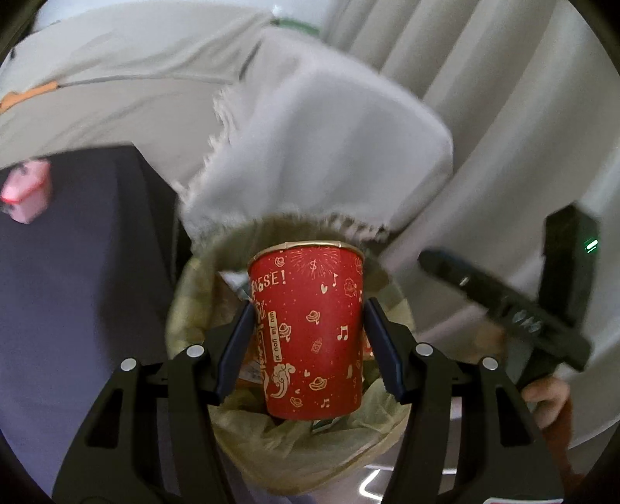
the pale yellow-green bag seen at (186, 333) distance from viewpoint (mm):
134
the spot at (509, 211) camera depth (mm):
256
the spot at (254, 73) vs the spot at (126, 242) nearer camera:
spot at (126, 242)
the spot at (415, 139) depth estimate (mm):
285
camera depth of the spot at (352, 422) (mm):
144
